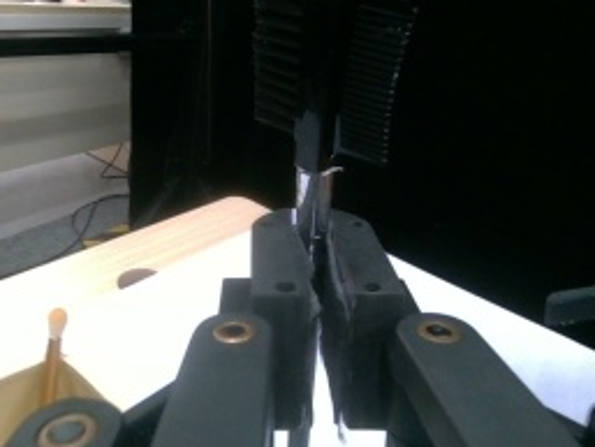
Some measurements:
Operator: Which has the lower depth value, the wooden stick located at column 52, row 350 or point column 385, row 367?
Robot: Point column 385, row 367
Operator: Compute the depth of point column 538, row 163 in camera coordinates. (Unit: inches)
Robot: Around 41.9 inches
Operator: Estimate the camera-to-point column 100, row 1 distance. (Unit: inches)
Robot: Around 60.7 inches
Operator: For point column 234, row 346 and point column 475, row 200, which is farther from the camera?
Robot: Point column 475, row 200
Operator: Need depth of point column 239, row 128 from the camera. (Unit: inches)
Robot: Around 56.6 inches
